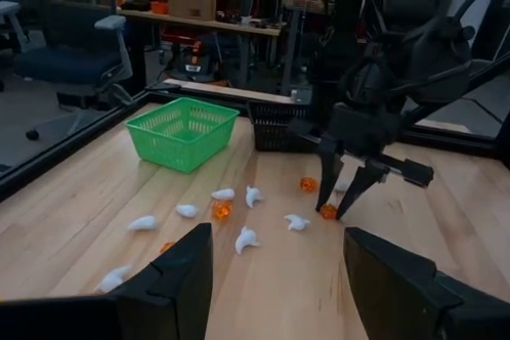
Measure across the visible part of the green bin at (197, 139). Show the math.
Physical span ≈ 14.5 cm
Edges: (128, 120), (224, 145)
Span in pixels = √((224 - 128)² + (145 - 120)²) = 99 px
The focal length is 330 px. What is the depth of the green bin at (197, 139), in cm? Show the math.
Depth = focal length · physical span / span in pixels = 330 · 14.5 / 99 = 48.3 cm
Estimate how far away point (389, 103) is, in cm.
34.0
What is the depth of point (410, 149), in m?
0.64
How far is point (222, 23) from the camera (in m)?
2.46
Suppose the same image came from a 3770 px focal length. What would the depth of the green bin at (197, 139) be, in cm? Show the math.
Depth = focal length · physical span / span in pixels = 3770 · 14.5 / 99 = 552.2 cm
